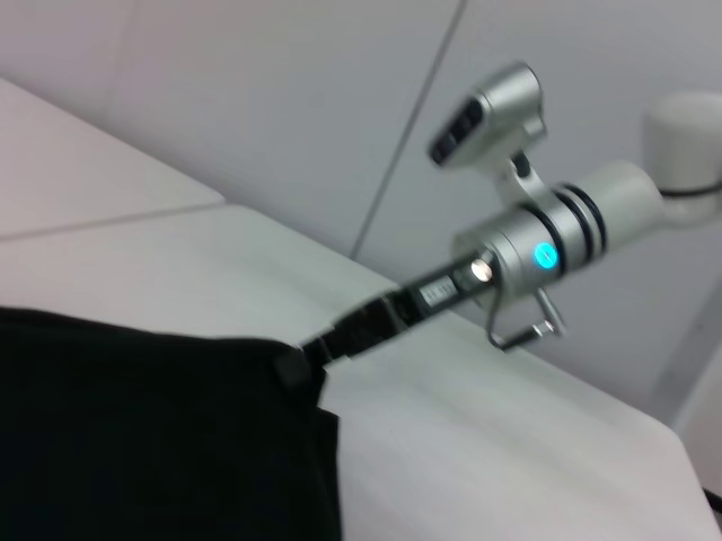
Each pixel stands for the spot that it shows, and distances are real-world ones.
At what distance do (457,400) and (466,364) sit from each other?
0.310ft

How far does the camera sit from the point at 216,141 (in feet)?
2.847

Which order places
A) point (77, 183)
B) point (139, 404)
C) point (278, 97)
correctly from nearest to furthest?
point (139, 404) → point (77, 183) → point (278, 97)

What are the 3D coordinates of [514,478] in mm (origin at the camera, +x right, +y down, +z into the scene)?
(115, 146, 494)

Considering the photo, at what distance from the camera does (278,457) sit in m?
0.374

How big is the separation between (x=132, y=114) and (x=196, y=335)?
0.496 metres

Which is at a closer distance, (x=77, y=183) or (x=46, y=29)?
(x=77, y=183)

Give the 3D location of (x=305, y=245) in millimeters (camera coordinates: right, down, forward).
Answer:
(-57, -35, 815)

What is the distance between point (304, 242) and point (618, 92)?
1.265ft

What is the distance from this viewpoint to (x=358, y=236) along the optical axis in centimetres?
85.1

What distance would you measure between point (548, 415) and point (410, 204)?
1.011 feet

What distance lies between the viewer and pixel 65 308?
44.9cm

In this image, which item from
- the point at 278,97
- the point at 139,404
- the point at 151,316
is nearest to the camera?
the point at 139,404

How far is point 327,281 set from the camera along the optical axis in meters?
0.726

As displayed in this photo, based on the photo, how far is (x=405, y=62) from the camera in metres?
0.791

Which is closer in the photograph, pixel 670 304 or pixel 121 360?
pixel 121 360

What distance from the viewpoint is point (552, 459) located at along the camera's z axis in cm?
55.0

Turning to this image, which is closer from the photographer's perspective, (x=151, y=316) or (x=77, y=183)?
(x=151, y=316)

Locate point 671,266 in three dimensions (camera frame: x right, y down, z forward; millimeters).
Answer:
(348, -9, 759)

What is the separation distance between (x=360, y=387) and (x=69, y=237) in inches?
10.26

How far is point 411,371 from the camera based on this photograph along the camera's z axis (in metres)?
0.596

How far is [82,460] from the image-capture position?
0.310 meters

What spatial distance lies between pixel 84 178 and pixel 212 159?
20.9 cm
